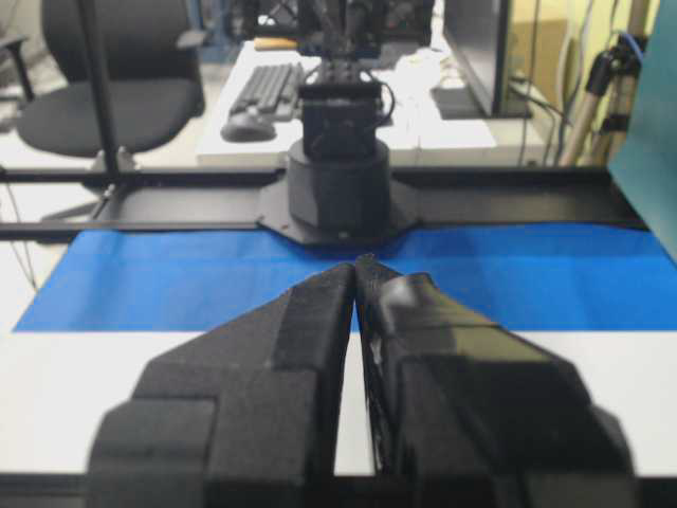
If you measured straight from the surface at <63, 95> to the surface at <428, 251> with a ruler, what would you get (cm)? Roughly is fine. 151 centimetres.
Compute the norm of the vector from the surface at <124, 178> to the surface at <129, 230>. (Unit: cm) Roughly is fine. 14 centimetres.
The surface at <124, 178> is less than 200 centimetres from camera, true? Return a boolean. True
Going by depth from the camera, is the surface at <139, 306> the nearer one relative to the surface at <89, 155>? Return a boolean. True
